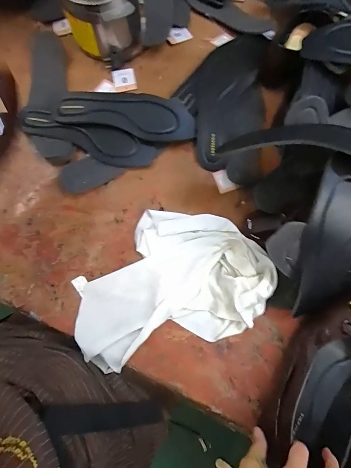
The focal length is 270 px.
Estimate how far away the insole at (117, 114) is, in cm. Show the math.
Endpoints: (57, 108), (195, 127)
Real size ≈ 24.5 cm
Size in pixels = sqrt((195 - 57)^2 + (127 - 108)^2) = 139 px
Depth = focal length * real size / size in pixels = 270 * 24.5 / 139 = 47.6 cm
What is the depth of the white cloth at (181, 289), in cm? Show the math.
Endpoints: (82, 291), (274, 291)
Real size ≈ 29.5 cm
Size in pixels = 274 - 82 = 192 px
Depth = focal length * real size / size in pixels = 270 * 29.5 / 192 = 41.5 cm
